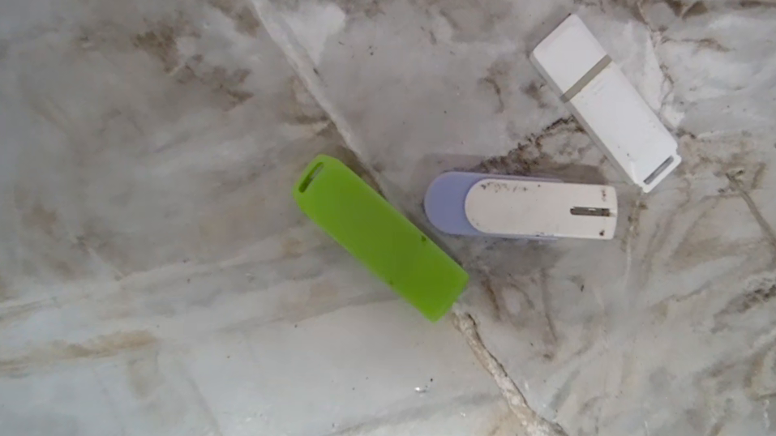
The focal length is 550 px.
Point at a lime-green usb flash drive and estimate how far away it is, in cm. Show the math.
Location: (343, 204)
Endpoints: (303, 171), (454, 301)
Span in pixels = sqrt((454 - 303)**2 + (301 - 171)**2) = 199 px
Real span ~ 5.8 cm
Distance from the camera = focal length * real span / span in pixels = 550 * 5.8 / 199 = 16.0 cm
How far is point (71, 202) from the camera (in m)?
0.164
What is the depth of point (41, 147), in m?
0.163
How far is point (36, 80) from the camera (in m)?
0.163
